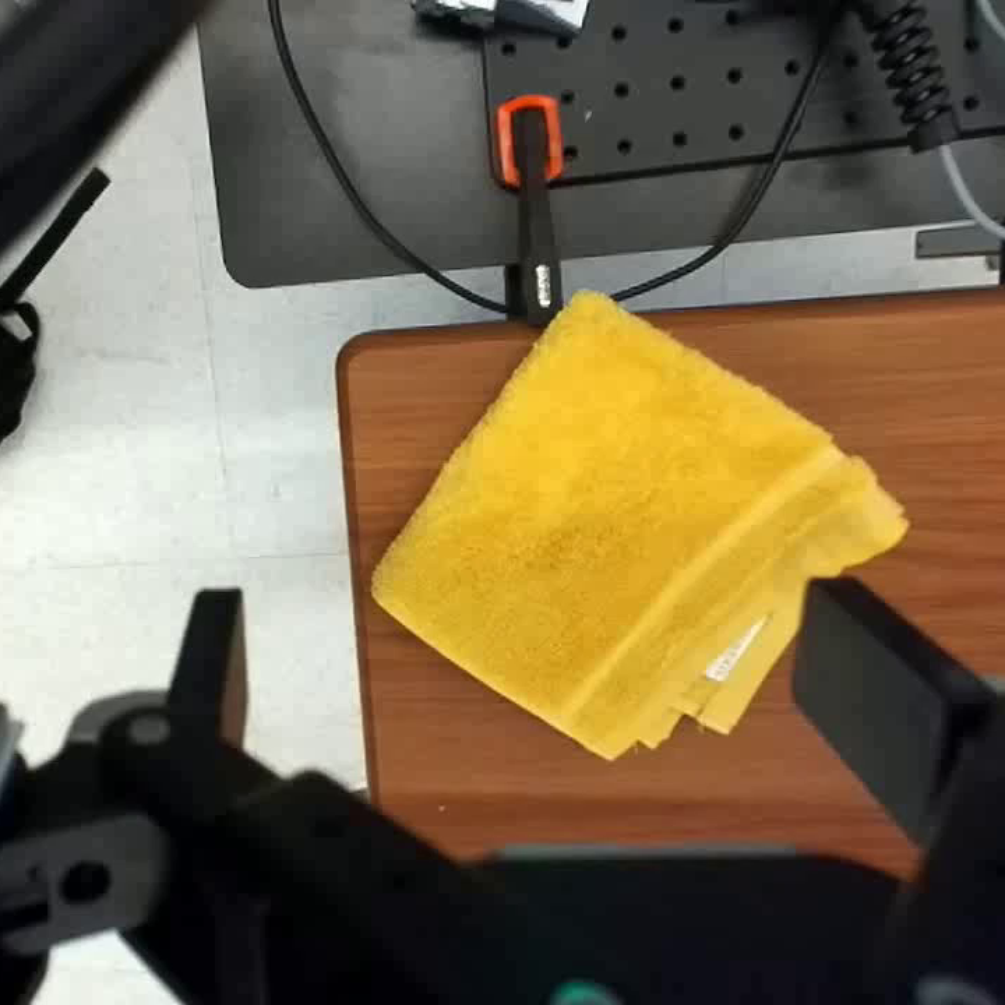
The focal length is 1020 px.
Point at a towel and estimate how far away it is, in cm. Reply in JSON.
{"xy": [600, 515], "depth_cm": 46.1}
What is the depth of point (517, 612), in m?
0.48
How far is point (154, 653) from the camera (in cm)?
146.9
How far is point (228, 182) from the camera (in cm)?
54.0
